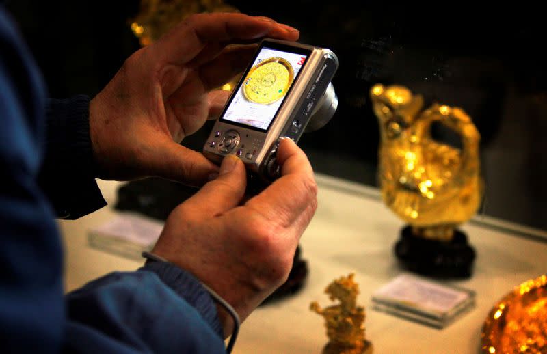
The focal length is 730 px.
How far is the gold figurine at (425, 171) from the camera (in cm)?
93.1
